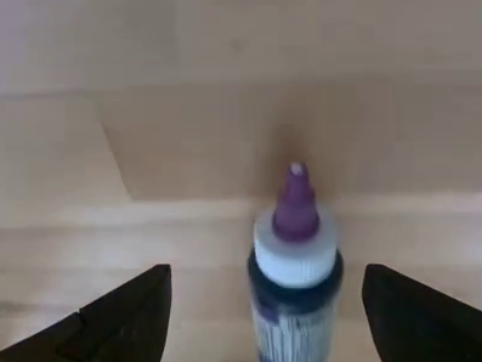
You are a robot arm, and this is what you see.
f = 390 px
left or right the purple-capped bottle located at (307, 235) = Right.
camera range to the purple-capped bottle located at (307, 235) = 4.9 inches.
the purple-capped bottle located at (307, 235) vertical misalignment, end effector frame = Up by 0.2 inches.
